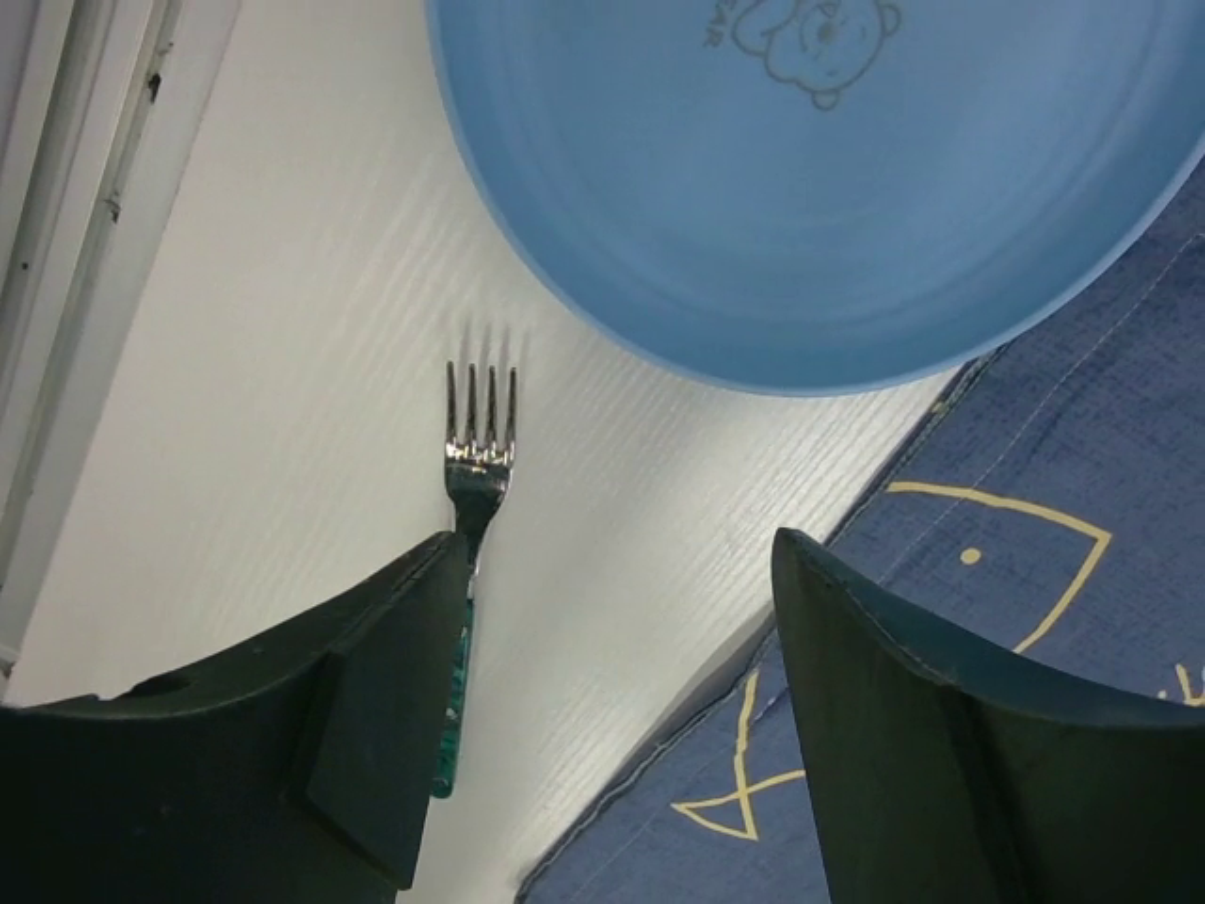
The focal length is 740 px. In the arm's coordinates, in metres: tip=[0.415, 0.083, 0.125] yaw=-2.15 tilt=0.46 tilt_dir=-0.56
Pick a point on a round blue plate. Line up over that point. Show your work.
Round blue plate: pixel (793, 196)
Where the gripper would land: (623, 385)
Error right in the picture ≈ 0.051 m
Error up in the picture ≈ 0.059 m
Picture right, in the arm's axes = (cos(yaw), sin(yaw)) = (cos(-2.15), sin(-2.15)) = (-0.547, -0.837)
Picture up, in the arm's axes = (-sin(yaw), cos(yaw)) = (0.837, -0.547)
Move = error right × picture right + error up × picture up = 0.051 × (-0.547, -0.837) + 0.059 × (0.837, -0.547) = (0.021, -0.075) m
Goal = tip + move = (0.415, 0.083) + (0.021, -0.075) = (0.436, 0.008) m
Distance to move = √(0.021² + (-0.075)²) = 0.078 m
Lined up before moving (within 0.02 m)? 0.078 ≥ 0.02, so no
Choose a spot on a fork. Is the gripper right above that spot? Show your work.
Fork: pixel (475, 466)
Where the gripper would land: (623, 385)
Error right in the picture ≈ -0.052 m
Error up in the picture ≈ -0.029 m
Picture right, in the arm's axes = (cos(yaw), sin(yaw)) = (cos(-2.15), sin(-2.15)) = (-0.547, -0.837)
Picture up, in the arm's axes = (-sin(yaw), cos(yaw)) = (0.837, -0.547)
Move = error right × picture right + error up × picture up = -0.052 × (-0.547, -0.837) + (-0.029) × (0.837, -0.547) = (0.004, 0.059) m
Goal = tip + move = (0.415, 0.083) + (0.004, 0.059) = (0.419, 0.142) m
Distance to move = √(0.004² + 0.059²) = 0.059 m
Lined up (within 0.02 m)? 0.059 ≥ 0.02, so no
